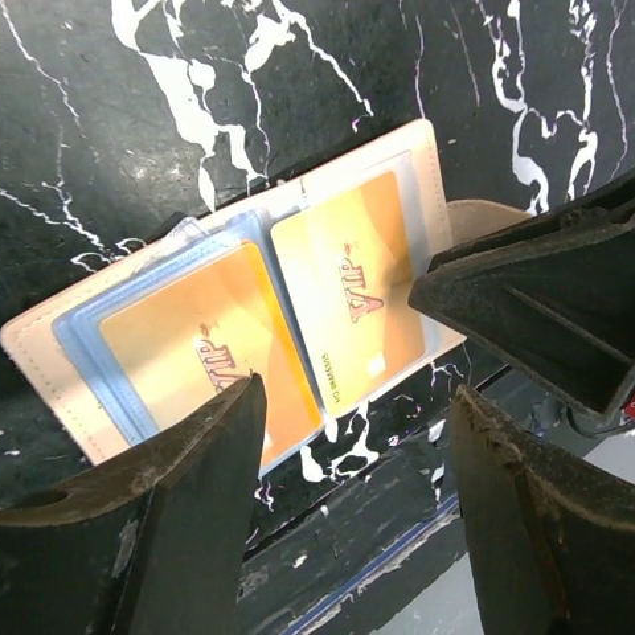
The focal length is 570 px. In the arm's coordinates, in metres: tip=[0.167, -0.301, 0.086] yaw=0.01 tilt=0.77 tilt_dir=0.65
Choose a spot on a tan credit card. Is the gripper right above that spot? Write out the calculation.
Tan credit card: pixel (341, 248)
Going straight down, the gripper lands at: (246, 315)
Gap right in the image ≈ 0.040 m
Gap up in the image ≈ 0.015 m
Image right, in the arm's axes = (cos(yaw), sin(yaw)) = (cos(0.01), sin(0.01)) = (1.000, 0.010)
Image up, in the arm's axes = (-sin(yaw), cos(yaw)) = (-0.010, 1.000)
Move = gap right * image right + gap up * image up = 0.040 * (1.000, 0.010) + 0.015 * (-0.010, 1.000) = (0.040, 0.015) m
Goal = tip + move = (0.167, -0.301) + (0.040, 0.015) = (0.207, -0.286) m
Distance to move = sqrt(0.040^2 + 0.015^2) = 0.043 m
Lined up (within 0.02 m)? 0.043 >= 0.02, so no
